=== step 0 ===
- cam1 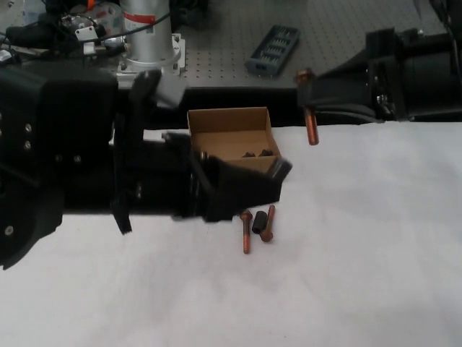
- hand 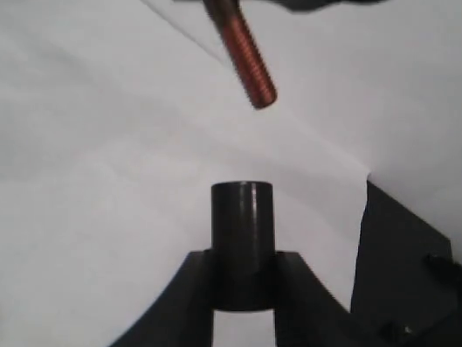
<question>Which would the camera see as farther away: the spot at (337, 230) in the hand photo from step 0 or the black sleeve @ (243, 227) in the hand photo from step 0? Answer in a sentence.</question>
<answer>Comparing the spot at (337, 230) in the hand photo from step 0 with the black sleeve @ (243, 227) in the hand photo from step 0, the object at greater depth is the spot at (337, 230) in the hand photo from step 0.</answer>
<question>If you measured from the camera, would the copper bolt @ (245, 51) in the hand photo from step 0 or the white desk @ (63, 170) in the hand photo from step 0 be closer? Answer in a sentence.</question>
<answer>From the camera's viewpoint, the closer of the copper bolt @ (245, 51) in the hand photo from step 0 and the white desk @ (63, 170) in the hand photo from step 0 is the copper bolt.</answer>
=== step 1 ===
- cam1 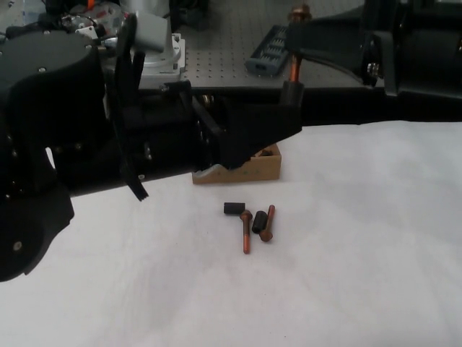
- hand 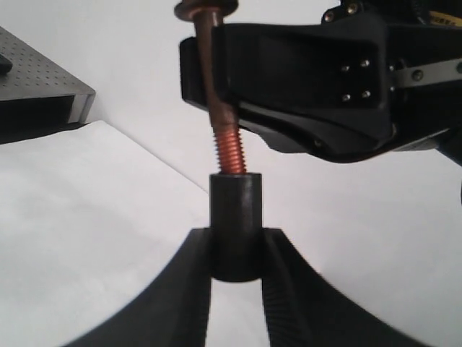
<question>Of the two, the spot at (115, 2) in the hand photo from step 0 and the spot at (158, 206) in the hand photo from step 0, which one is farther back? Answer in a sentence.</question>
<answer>Of the spot at (115, 2) in the hand photo from step 0 and the spot at (158, 206) in the hand photo from step 0, the camera is farther from the spot at (115, 2) in the hand photo from step 0.</answer>
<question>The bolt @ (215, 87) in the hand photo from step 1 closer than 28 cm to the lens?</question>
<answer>Yes.</answer>
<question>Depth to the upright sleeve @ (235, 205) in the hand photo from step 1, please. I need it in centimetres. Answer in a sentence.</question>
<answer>The distance from the camera to the upright sleeve @ (235, 205) in the hand photo from step 1 is 11.3 cm.</answer>
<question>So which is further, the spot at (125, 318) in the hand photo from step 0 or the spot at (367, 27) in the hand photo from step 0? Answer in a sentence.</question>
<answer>Comparing the spot at (125, 318) in the hand photo from step 0 with the spot at (367, 27) in the hand photo from step 0, the object at greater depth is the spot at (367, 27) in the hand photo from step 0.</answer>
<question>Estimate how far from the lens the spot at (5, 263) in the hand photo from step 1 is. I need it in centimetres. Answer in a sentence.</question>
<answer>The camera is separated from the spot at (5, 263) in the hand photo from step 1 by 40.4 cm.</answer>
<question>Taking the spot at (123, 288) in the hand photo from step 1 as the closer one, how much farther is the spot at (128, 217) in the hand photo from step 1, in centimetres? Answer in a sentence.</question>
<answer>From the viewpoint, the spot at (128, 217) in the hand photo from step 1 is farther than the spot at (123, 288) in the hand photo from step 1 by approximately 11.4 cm.</answer>
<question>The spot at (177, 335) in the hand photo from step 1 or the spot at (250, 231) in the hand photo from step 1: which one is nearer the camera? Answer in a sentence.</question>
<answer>Of the two, the spot at (177, 335) in the hand photo from step 1 and the spot at (250, 231) in the hand photo from step 1, the one nearest the camera is the spot at (177, 335) in the hand photo from step 1.</answer>
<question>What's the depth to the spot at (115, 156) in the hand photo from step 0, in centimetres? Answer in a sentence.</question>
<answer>The spot at (115, 156) in the hand photo from step 0 is at a depth of 46.8 cm.</answer>
